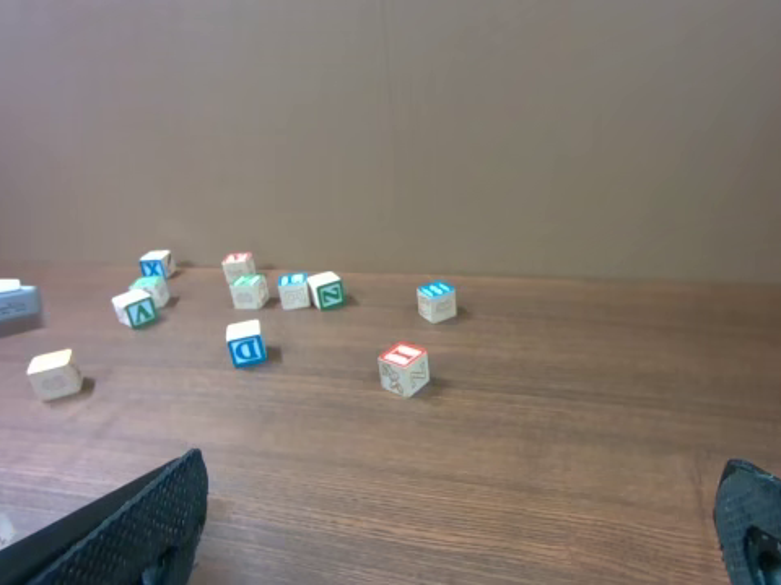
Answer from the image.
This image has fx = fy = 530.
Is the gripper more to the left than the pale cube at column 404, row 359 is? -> No.
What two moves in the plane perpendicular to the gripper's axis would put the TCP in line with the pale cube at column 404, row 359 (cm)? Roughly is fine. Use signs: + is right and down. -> -5, 15
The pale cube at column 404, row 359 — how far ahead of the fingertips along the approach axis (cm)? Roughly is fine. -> 29
